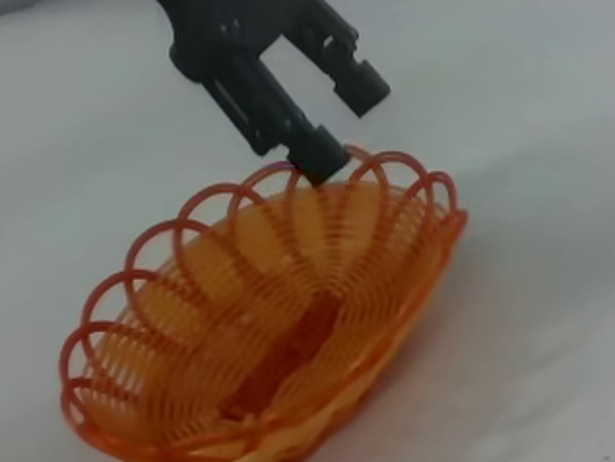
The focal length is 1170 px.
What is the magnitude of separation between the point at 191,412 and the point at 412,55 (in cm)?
32.2

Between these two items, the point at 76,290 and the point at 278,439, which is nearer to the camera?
the point at 278,439

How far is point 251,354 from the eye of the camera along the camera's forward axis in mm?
493

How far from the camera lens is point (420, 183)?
0.519 m

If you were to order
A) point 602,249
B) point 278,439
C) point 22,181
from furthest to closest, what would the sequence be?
point 22,181, point 602,249, point 278,439

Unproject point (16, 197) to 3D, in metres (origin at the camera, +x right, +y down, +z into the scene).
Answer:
(-0.170, -0.020, 0.686)

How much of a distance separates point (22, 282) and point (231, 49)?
0.731ft

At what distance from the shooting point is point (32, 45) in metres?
0.879

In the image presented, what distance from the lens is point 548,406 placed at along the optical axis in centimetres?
44.6

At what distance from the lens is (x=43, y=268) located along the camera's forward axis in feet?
2.012

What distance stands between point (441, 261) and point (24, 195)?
0.309 m

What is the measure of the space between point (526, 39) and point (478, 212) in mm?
176

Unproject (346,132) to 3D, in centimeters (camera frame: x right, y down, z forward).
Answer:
(2.2, -5.5, 65.3)

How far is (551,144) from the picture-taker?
1.947ft

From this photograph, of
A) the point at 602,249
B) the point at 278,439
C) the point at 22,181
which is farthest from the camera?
the point at 22,181

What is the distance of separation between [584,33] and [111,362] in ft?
1.167

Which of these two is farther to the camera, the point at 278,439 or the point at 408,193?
the point at 408,193

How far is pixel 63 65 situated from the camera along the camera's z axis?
0.836m

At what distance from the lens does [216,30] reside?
1.446 ft

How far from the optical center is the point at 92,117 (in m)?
0.753

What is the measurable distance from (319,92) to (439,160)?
12.2 centimetres

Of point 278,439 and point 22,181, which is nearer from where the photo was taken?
point 278,439

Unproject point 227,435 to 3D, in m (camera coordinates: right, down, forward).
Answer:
(-0.029, 0.073, 0.421)
